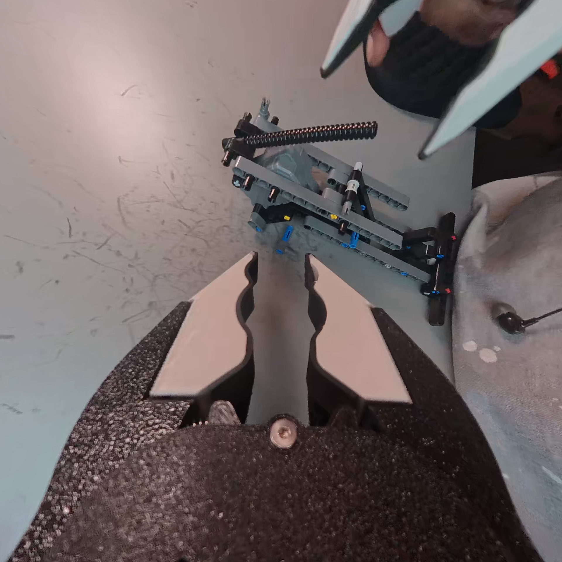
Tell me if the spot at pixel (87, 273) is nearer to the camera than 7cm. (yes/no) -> No.
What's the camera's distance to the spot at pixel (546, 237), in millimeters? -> Around 170mm.
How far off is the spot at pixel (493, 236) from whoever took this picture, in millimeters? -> Around 204mm.
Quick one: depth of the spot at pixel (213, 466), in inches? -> Around 1.8in.
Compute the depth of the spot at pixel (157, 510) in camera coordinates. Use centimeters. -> Around 4.1cm.
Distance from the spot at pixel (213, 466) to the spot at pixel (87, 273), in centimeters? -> Around 16.1cm.
